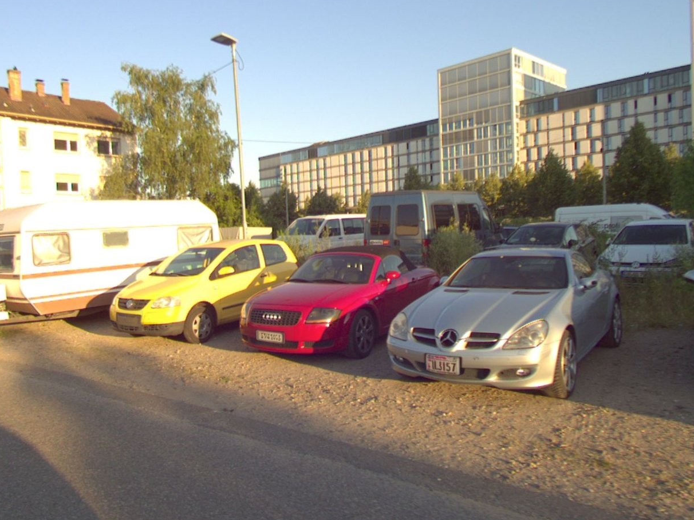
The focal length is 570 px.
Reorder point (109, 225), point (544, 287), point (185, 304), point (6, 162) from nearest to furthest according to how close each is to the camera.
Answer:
point (544, 287)
point (185, 304)
point (109, 225)
point (6, 162)

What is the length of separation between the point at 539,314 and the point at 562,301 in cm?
41

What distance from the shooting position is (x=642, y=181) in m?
64.2

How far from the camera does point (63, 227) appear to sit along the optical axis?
1004 cm

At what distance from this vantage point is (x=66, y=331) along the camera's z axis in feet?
34.0

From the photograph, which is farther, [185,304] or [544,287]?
[185,304]

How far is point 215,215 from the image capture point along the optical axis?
12.9 m

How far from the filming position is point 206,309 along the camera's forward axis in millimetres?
8731

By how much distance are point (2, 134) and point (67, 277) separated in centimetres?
3010

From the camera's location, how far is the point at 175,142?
99.7 feet

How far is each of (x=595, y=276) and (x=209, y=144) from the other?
26.3 metres

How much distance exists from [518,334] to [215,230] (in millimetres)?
8924

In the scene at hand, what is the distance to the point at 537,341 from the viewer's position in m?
5.37

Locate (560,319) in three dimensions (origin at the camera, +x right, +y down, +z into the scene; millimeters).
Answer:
(1908, 520, 5369)

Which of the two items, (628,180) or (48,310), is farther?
(628,180)

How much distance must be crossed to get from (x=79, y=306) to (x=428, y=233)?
7.96m

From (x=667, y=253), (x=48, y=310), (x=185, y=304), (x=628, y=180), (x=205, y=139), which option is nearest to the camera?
(x=185, y=304)

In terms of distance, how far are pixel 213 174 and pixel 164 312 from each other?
1116 inches

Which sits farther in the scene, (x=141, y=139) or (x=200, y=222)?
(x=141, y=139)

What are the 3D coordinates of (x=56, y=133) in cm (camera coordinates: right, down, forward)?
(-1965, -837, 3685)

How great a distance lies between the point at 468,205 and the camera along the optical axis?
1557 centimetres

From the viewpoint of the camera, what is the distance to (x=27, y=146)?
116ft

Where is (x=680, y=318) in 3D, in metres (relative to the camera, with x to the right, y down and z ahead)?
(5.10, 0.88, 9.35)
